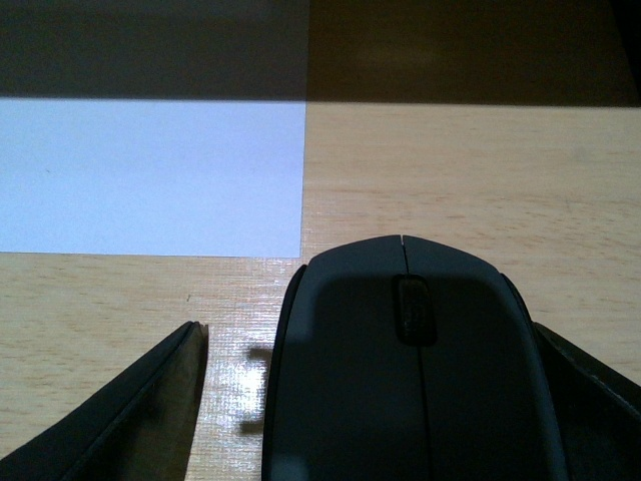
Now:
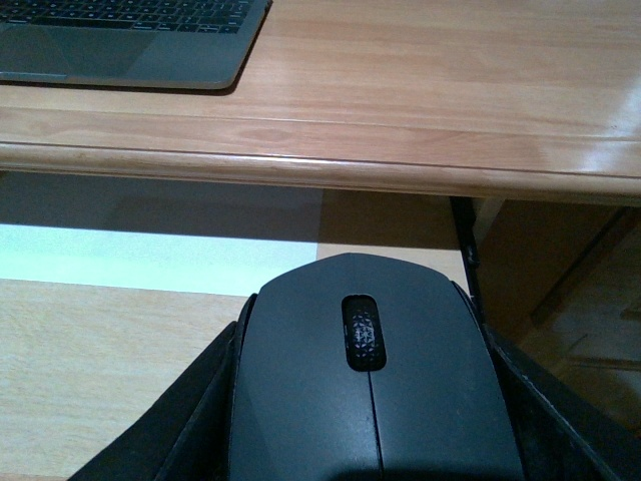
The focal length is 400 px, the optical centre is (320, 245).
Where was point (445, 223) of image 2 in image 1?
[601, 40]
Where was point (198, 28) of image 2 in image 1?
out of view
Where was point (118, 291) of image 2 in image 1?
out of view
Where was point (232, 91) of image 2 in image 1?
out of view
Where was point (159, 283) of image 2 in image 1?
out of view
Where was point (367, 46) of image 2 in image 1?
out of view
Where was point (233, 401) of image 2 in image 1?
on the gripper
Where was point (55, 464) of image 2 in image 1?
out of view
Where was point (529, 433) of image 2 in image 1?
on the gripper
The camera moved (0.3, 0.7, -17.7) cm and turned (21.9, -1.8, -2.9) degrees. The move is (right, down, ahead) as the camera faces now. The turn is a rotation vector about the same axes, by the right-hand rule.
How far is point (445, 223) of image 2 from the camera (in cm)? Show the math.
In image 1: (601, 40)
Lens distortion: small
Without the rotation = (601, 40) rotated by (-21.9, 1.8, 2.9) degrees = (596, 219)
Disparity in x = 596 - 445 = 151 px
Pixels from centre = 596 - 320 = 276 px
Depth = (focal length × move right - pixels from centre × move ahead) / disparity = (400 × 0.3 - 276 × (-17.7)) / 151 = (120 - (-4885.2)) / 151 = 5005.2 / 151 = 33.1 cm
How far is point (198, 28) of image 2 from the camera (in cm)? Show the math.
In image 1: out of view, so can't triangulate
Depth ≈ 37.4 cm
